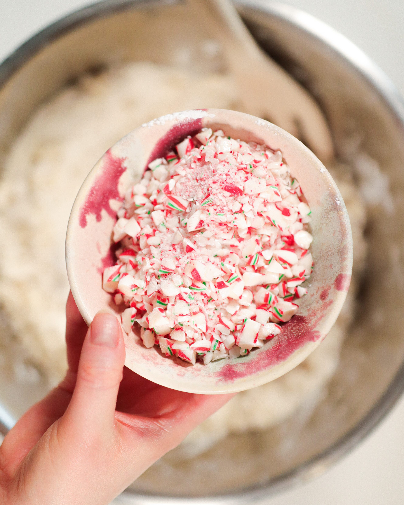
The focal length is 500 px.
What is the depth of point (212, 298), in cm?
19.1
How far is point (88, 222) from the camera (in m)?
0.202
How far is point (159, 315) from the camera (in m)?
0.188
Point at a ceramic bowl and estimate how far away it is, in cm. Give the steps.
Pixel: (102, 254)
Endpoints: (86, 180), (334, 321)
Apparent size = sqrt((334 - 86)^2 + (321 - 180)^2) = 285 px
Actual size: about 11.4 cm
Distance = focal length * actual size / apparent size = 500 * 11.4 / 285 = 20.0 cm
